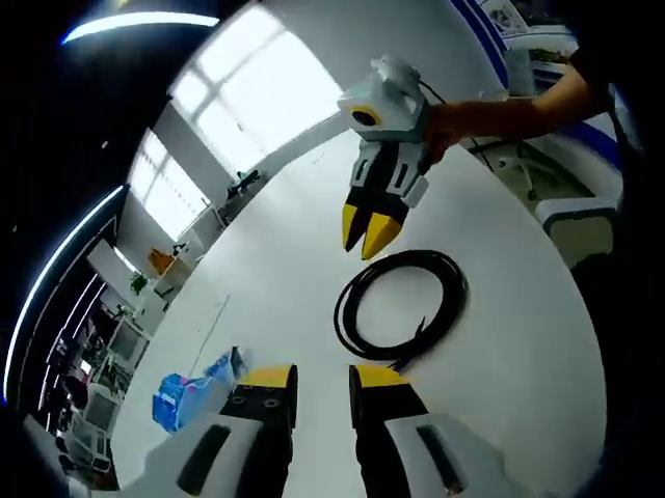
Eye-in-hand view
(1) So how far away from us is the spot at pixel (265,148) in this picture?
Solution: 229 cm
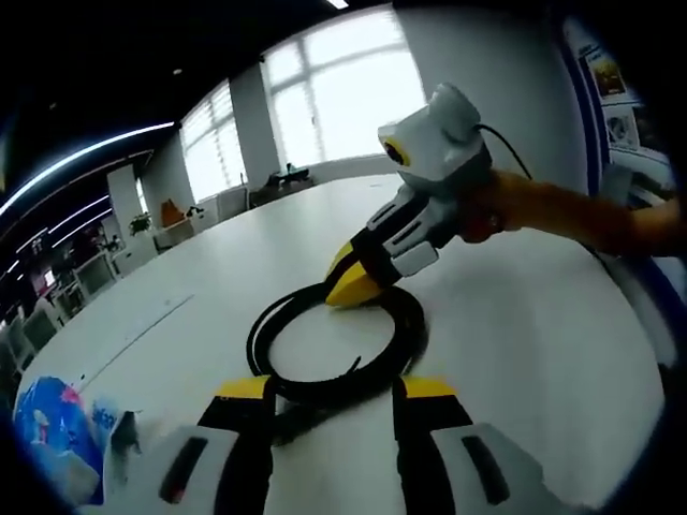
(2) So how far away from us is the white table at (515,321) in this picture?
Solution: 14 cm
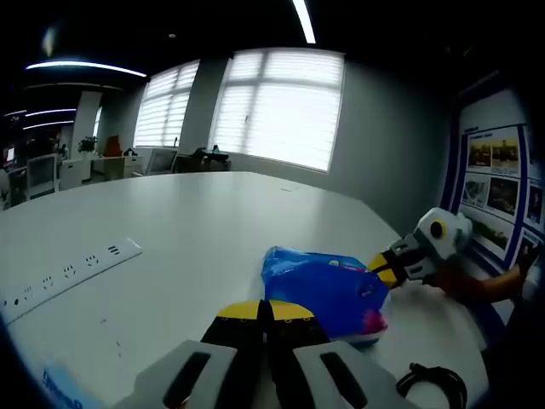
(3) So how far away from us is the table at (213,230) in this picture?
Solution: 35 cm
